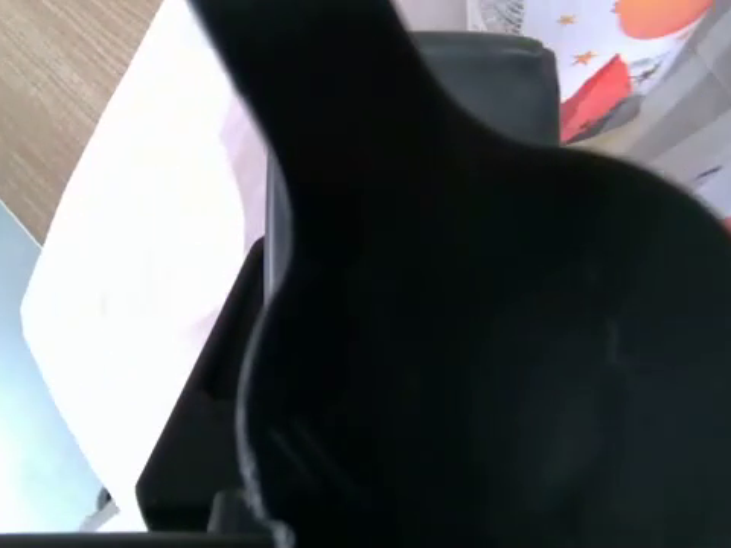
Query: The bag located at (140, 261) to point (64, 289), how far? Tell me briefly.
Result: About 0.022 metres apart.
Query: In this image, which is closer: point (81, 73) or point (64, 289)? Tell me briefly.
Result: Looks like point (64, 289).
Query: How far into the scene is point (191, 238), counting from the camera? Tell me briefly.
Result: It's roughly 0.142 metres from the lens.
Query: From the camera, how far is the bag located at (140, 261)? Tell me briefly.
Result: Depth: 0.139 metres.
Query: What's the distance to point (128, 148) from the camera position? Tell me briefly.
Result: It's roughly 0.131 metres from the lens.
Query: 0.2 metres: is point (209, 81) farther than that from the camera?
Result: No
